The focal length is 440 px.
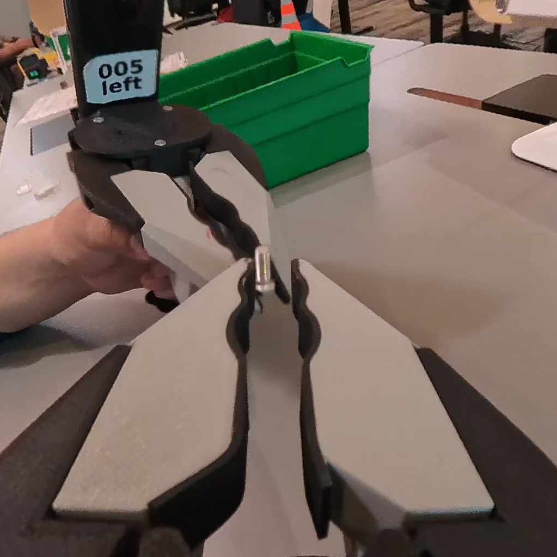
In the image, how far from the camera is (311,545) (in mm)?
188

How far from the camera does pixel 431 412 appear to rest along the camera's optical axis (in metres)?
0.078

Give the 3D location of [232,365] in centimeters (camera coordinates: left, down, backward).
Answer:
(0.9, 1.8, -9.0)

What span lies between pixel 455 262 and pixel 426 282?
29mm

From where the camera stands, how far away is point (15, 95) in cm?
149.0

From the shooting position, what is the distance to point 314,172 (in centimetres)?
48.9

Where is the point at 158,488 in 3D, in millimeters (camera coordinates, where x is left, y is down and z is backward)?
(18, 32, -64)

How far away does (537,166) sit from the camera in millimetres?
393

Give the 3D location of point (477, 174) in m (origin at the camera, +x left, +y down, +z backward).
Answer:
(-0.180, -0.092, -0.404)

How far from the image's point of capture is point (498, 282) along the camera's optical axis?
29.1 centimetres

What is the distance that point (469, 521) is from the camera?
6.1cm

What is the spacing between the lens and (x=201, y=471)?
6.7 cm

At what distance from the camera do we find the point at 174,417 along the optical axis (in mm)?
77
